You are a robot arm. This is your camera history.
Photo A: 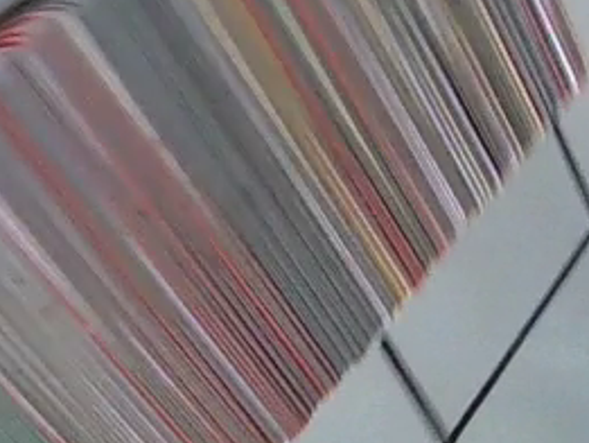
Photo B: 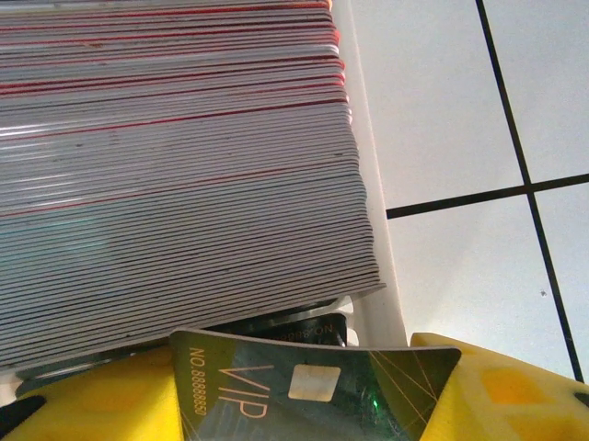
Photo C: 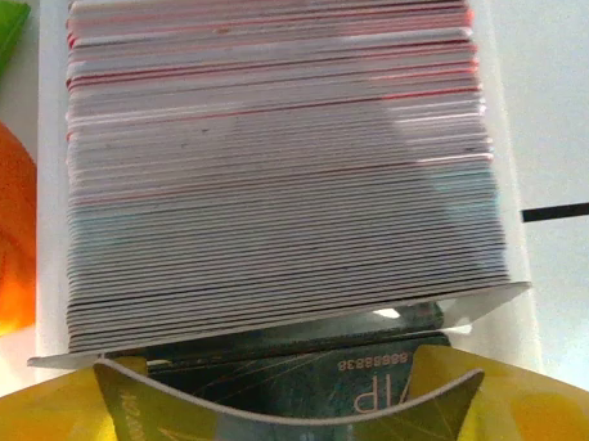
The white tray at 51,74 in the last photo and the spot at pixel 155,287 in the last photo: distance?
About 5.8cm apart.
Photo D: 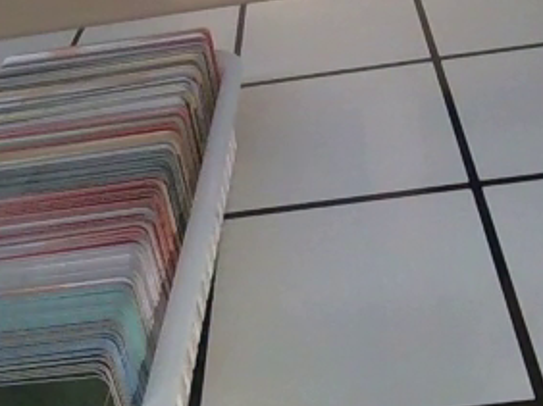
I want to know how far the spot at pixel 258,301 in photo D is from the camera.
Roughly 25.6cm.
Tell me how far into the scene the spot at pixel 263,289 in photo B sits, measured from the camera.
It's about 7.4cm away.
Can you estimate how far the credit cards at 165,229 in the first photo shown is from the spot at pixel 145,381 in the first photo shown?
Roughly 2.3cm in a straight line.
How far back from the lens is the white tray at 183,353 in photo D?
The white tray at 183,353 in photo D sits about 19.5cm away.
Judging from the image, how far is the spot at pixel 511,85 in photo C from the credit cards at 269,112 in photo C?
My estimate is 10.6cm.
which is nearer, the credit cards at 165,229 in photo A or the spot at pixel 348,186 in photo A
The credit cards at 165,229 in photo A sits closer.
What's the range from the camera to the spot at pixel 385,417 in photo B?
The depth is 7.0cm.
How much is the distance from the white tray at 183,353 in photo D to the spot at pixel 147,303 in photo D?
The distance is about 1.6cm.
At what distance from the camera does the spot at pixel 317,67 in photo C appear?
Looks like 10.3cm.
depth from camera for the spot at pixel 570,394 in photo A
Somewhere near 31.6cm.
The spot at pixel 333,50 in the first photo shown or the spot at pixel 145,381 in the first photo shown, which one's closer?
That's the spot at pixel 145,381 in the first photo shown.
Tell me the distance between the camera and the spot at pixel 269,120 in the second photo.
7.9cm from the camera.
